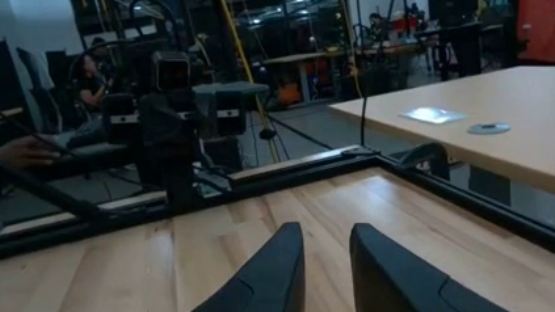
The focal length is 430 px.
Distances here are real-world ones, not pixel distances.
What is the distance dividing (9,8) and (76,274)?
206.11 inches

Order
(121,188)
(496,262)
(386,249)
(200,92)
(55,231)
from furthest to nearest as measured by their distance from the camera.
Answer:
1. (121,188)
2. (55,231)
3. (200,92)
4. (496,262)
5. (386,249)

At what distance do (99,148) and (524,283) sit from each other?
1014mm

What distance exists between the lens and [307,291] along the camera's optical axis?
16.93 inches

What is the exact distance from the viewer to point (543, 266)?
1.307 ft

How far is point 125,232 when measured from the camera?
68.8 cm

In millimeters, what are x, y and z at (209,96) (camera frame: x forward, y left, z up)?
(592, 94, 82)

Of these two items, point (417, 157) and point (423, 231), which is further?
point (417, 157)

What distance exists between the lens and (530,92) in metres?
1.03

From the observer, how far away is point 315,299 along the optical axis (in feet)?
1.36

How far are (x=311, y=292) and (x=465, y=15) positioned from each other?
4.81 m

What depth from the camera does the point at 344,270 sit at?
45.8cm

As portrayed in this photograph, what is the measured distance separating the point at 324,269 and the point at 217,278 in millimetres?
125

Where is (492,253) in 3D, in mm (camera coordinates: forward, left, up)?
(438, -224, -102)

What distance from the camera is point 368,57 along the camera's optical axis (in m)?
5.01

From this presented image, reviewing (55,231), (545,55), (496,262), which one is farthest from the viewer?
(545,55)

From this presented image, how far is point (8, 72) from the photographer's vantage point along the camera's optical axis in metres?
3.82

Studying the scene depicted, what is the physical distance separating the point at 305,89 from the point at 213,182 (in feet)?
15.90

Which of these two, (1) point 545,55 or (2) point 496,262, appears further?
(1) point 545,55

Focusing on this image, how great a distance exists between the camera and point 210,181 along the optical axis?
769mm

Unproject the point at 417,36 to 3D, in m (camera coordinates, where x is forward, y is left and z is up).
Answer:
(4.712, -1.549, 1.323)

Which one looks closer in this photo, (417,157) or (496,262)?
(496,262)
